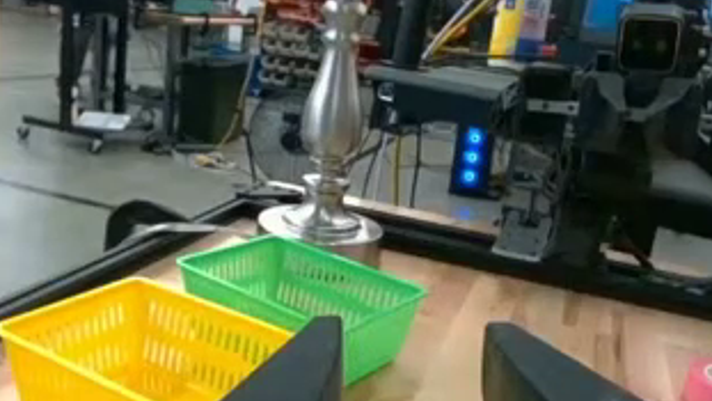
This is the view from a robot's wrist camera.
Estimate the distance from the camera to the spot at pixel (351, 56).

0.694m.

What's the camera's distance to the spot at pixel (699, 179)?

0.749m.

Compute the depth of the spot at pixel (552, 269) in camera coordinates.

0.765m.

What's the length of the vector from the spot at pixel (699, 179) to the spot at pixel (127, 244)?

0.563m.

From the camera, how far is the spot at pixel (127, 244)?

0.672m.

How far away from the viewer does the spot at pixel (214, 42) sit?

4.014m.

From where the camera is, is the spot at pixel (694, 56) the more distant one compared to the spot at pixel (509, 182)? True or false?

False.

How long would a straight line from the spot at pixel (351, 56) to the spot at pixel (214, 42) be?

3.479m.

